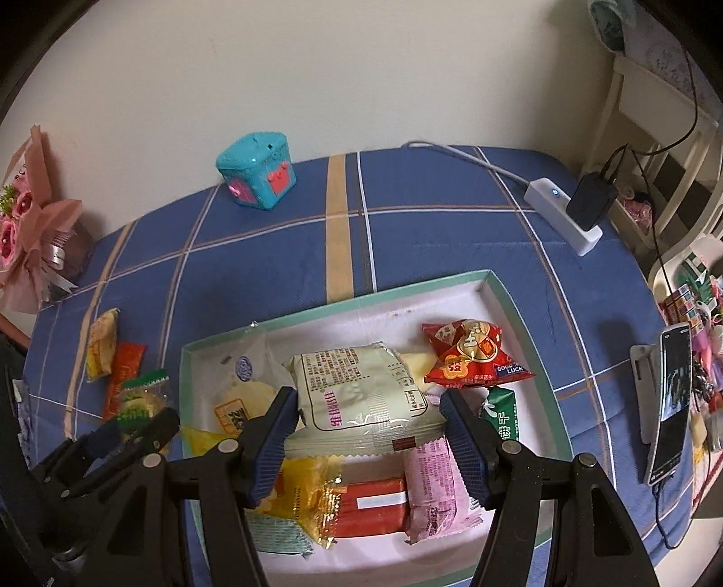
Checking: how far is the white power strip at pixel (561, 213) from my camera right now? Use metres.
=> 0.263
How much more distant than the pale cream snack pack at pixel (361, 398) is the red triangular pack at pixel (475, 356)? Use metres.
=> 0.064
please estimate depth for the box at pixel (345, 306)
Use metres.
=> 0.225
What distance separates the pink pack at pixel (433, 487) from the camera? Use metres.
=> 0.140
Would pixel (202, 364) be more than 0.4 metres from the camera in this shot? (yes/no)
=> No
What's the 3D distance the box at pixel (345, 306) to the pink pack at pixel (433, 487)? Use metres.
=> 0.150
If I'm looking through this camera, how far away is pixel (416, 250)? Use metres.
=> 0.274
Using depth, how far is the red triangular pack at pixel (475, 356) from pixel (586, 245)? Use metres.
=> 0.237
